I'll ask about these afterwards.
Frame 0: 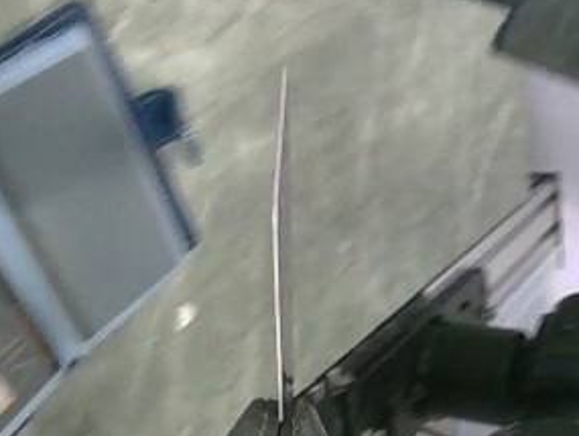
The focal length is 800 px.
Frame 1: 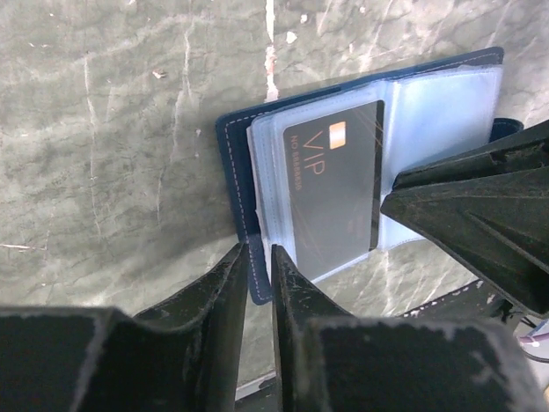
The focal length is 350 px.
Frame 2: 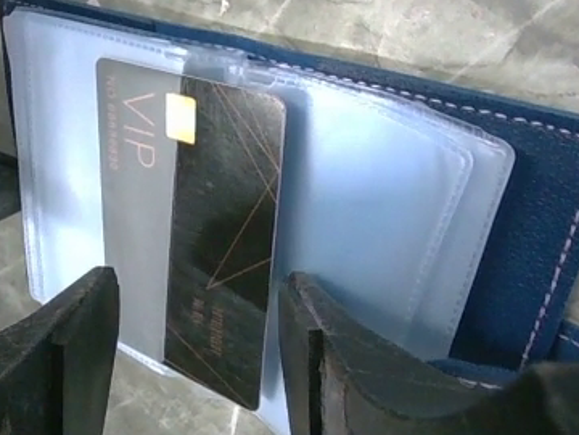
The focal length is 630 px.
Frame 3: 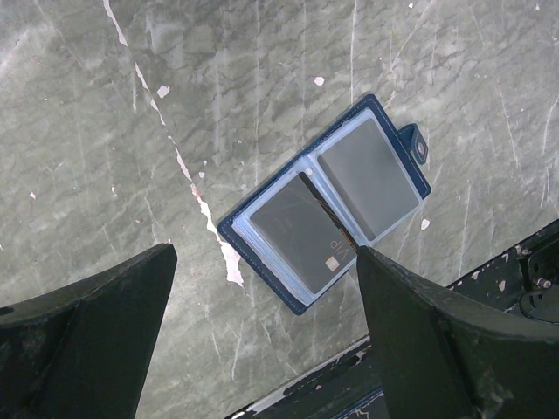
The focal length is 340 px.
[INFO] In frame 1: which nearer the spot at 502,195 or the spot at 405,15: spot at 502,195
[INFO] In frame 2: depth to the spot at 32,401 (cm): 8
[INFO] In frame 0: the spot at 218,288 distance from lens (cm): 35
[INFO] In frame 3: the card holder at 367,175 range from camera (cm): 27
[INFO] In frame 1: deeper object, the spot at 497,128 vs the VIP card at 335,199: spot at 497,128
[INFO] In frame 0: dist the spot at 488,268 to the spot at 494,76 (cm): 14
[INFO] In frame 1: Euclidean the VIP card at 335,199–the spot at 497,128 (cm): 11
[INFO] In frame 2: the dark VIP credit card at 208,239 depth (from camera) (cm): 15
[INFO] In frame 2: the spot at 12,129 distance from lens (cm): 20
